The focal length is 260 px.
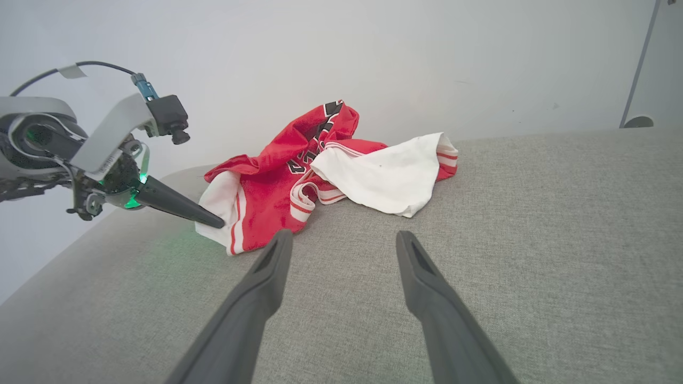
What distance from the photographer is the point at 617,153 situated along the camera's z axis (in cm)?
23.4

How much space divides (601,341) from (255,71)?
68.8 cm

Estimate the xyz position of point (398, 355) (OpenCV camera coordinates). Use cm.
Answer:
(3.3, 8.4, 15.3)

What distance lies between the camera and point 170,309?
24.0 cm

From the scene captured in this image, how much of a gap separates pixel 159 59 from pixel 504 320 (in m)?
0.888

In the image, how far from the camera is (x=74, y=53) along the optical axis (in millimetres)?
750

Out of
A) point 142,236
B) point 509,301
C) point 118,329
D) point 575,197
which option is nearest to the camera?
point 509,301

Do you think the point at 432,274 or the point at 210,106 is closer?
the point at 432,274

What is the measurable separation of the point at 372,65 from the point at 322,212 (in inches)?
14.43

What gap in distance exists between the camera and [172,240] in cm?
33.2

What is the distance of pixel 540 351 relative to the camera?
133 mm

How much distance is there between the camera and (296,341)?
17.8cm

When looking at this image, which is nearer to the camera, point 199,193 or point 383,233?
point 383,233

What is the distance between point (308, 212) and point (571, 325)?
0.208m

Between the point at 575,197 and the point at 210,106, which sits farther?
the point at 210,106

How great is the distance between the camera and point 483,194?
9.18 inches

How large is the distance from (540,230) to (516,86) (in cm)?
37.3

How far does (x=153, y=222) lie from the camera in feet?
1.311

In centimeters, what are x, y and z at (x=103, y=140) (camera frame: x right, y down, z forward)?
(-19.4, -5.8, 20.7)

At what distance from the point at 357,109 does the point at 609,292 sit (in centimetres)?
51.3

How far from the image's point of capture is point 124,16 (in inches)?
24.14

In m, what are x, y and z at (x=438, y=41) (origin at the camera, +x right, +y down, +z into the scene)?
(0.164, -0.290, 0.440)

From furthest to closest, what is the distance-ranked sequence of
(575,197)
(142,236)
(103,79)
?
(103,79) → (142,236) → (575,197)
